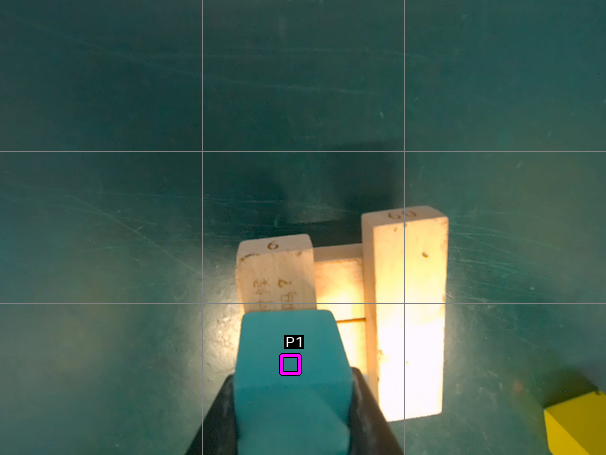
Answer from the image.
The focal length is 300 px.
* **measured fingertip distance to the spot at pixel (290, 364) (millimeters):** 21
